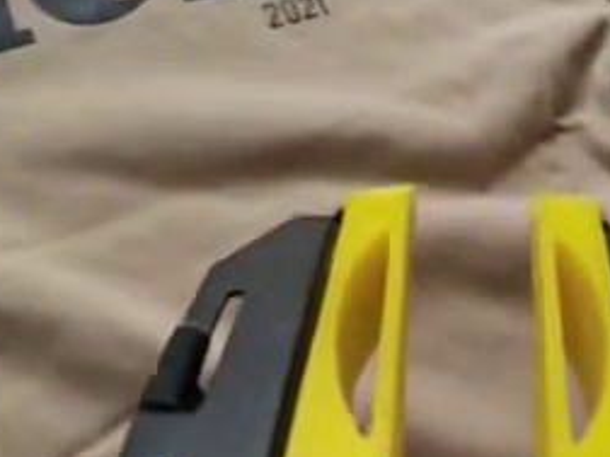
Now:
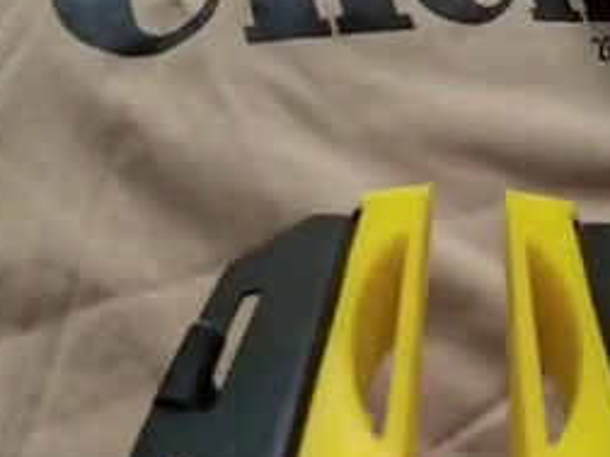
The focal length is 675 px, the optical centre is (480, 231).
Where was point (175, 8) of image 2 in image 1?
out of view
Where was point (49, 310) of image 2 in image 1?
out of view
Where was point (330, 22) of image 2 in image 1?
out of view
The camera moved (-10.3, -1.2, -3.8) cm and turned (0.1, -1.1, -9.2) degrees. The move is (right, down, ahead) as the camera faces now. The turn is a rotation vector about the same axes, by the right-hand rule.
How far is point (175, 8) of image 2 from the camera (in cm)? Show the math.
In image 1: out of view, so can't triangulate
Estimated depth ≈ 18.0 cm
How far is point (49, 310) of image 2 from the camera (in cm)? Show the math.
In image 1: out of view, so can't triangulate
Estimated depth ≈ 13.8 cm
